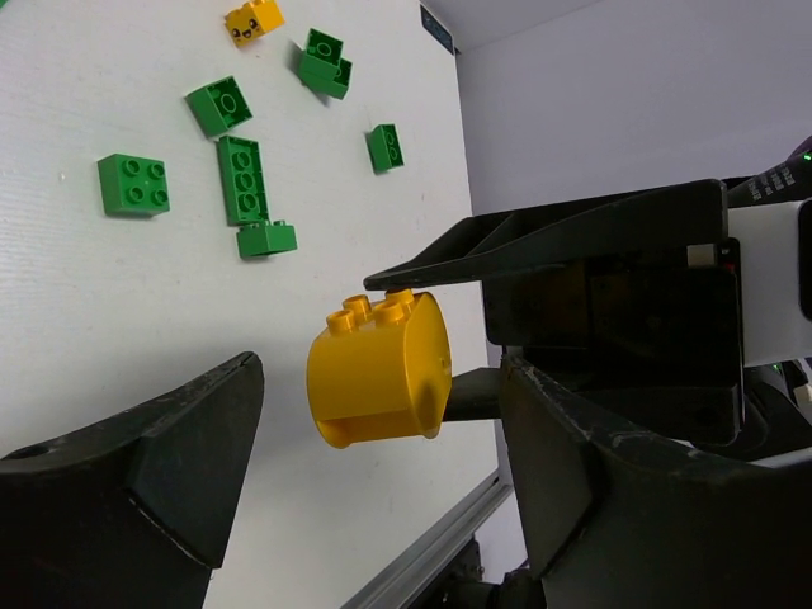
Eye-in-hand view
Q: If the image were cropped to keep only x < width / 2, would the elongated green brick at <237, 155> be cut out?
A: No
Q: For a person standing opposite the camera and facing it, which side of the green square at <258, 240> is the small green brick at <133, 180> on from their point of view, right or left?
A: Right
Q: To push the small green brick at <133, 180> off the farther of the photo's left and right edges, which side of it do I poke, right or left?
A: Left
